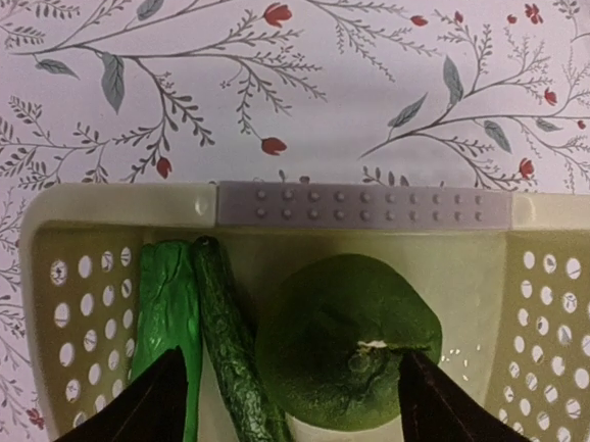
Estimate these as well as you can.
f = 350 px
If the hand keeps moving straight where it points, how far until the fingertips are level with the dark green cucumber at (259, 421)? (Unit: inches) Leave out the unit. 0.5
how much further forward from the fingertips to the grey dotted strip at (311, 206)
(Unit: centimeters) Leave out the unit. 1.2
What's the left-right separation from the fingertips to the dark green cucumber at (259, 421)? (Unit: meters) left 0.015
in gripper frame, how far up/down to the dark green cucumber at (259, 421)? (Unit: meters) down 0.063
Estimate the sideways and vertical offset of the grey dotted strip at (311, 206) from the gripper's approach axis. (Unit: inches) right 0.2 / up 1.9
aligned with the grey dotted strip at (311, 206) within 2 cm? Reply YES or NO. NO
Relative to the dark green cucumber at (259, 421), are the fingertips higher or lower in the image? higher
